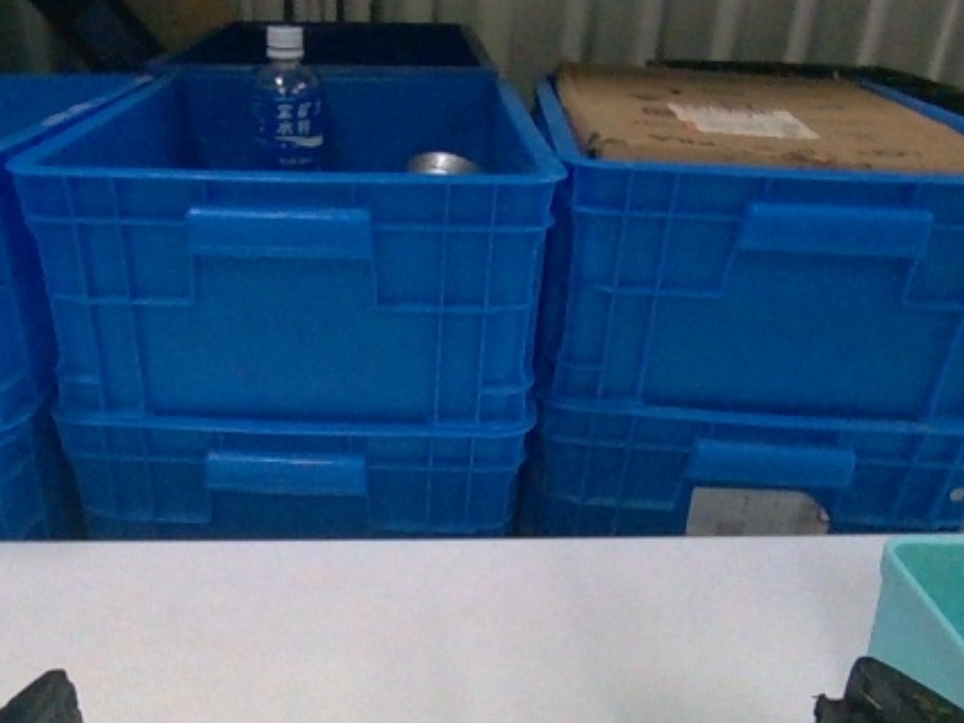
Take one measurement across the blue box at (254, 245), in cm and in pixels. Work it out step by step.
Physical span ≈ 29.2 cm
Edges: (39, 244), (541, 248)
Apparent span = √((541 − 39)² + (248 − 244)²) = 502 px
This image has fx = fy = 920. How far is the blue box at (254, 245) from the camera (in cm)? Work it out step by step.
Distance from the camera = focal length × physical span ÷ apparent span = 920 × 29.2 ÷ 502 = 53.5 cm
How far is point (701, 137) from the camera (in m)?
0.655
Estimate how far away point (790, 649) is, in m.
0.490
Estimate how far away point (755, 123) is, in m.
0.702
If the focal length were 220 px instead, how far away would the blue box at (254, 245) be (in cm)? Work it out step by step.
Distance from the camera = focal length × physical span ÷ apparent span = 220 × 29.2 ÷ 502 = 12.8 cm
